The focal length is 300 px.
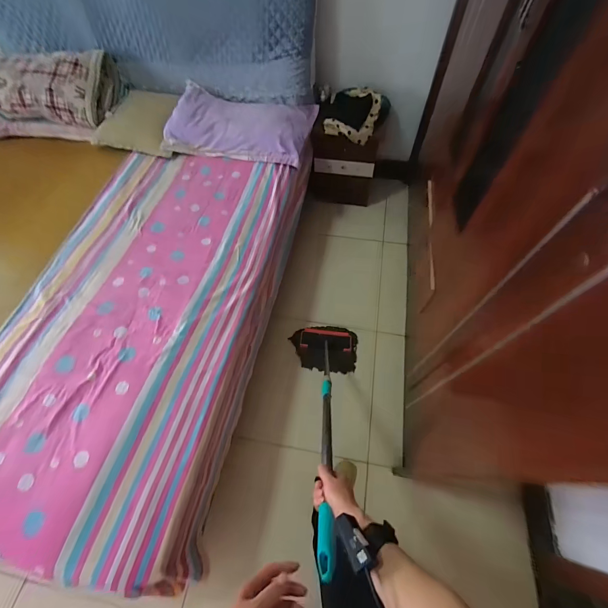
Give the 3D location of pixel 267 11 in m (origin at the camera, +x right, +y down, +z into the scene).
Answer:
(-0.165, -1.319, 1.348)

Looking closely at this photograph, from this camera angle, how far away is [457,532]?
3.428 ft

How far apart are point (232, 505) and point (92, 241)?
1198 millimetres

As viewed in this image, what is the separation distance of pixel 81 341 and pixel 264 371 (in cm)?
73.3

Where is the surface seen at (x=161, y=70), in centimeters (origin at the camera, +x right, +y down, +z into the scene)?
(-74.2, -121.6, 156.0)

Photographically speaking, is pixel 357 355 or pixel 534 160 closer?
pixel 534 160

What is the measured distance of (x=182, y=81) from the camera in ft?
5.158

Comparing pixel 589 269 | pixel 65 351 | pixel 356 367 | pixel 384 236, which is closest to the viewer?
pixel 589 269

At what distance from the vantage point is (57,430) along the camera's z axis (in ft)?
2.810

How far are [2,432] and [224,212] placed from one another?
1.019 meters

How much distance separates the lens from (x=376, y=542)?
428 mm

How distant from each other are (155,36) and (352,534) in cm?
210.3

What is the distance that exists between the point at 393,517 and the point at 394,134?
2129 mm

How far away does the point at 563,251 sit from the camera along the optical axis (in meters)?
0.466

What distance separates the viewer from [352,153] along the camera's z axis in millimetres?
1721

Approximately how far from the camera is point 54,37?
1518 millimetres

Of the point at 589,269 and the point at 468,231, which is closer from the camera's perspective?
the point at 589,269

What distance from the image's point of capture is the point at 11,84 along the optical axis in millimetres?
1425

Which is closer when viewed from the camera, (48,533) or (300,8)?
(48,533)

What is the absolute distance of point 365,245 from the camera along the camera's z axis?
1.769 meters

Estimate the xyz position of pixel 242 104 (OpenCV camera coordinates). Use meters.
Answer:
(-0.315, -1.023, 1.538)

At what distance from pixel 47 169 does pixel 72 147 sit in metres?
0.161

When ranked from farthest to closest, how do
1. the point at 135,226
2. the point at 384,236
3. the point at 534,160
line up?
1. the point at 384,236
2. the point at 135,226
3. the point at 534,160
